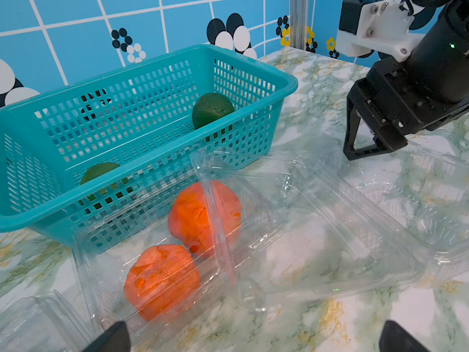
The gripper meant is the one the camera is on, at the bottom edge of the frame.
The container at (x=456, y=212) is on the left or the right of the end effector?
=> From what I can see, right.
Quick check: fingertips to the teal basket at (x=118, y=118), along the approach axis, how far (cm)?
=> Still 38.1 centimetres.
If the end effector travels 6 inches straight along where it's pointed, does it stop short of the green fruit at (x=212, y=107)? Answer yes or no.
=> Yes.
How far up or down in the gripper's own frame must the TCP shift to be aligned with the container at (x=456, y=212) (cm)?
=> Move 7.2 centimetres down.
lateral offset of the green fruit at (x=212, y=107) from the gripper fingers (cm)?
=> Close to 5.4 centimetres left.
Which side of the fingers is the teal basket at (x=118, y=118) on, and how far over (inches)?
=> 8.8 inches left, more or less.
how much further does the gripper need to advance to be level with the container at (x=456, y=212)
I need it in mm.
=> Around 197 millimetres to go.
